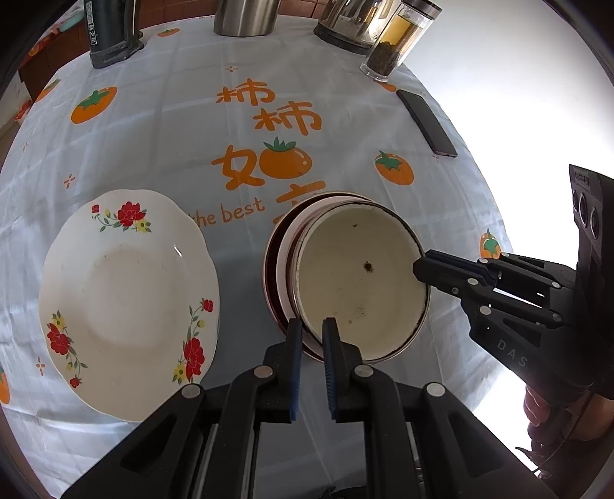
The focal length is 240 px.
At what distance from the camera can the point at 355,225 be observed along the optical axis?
0.561 feet

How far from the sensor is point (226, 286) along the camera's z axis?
19.1cm

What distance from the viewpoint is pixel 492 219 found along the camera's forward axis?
342 millimetres

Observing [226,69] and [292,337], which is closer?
[292,337]

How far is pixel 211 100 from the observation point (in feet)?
0.755

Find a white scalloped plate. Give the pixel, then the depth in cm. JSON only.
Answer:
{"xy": [127, 291], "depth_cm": 15.1}

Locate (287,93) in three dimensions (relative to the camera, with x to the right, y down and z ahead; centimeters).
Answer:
(-3.0, -23.8, 26.5)

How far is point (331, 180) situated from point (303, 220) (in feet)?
0.404

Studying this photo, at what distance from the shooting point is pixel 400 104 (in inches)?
13.36

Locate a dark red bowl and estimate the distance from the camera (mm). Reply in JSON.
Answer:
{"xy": [271, 268], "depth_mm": 140}

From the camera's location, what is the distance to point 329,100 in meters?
0.284

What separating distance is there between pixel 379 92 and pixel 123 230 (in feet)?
1.448

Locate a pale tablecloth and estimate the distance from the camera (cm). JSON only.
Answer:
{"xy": [184, 127], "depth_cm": 21.2}

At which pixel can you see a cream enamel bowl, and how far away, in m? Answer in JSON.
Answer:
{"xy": [360, 284], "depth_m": 0.186}

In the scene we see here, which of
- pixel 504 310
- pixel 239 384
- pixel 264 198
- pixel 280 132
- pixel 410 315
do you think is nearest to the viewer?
pixel 239 384

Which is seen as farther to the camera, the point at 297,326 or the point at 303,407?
the point at 303,407

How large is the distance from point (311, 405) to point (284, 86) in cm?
39.4

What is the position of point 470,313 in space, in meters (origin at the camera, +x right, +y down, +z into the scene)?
(0.093, 0.028, 0.111)

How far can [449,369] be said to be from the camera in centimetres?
23.9

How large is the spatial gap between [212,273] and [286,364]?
0.092 metres

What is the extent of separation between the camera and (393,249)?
177 millimetres
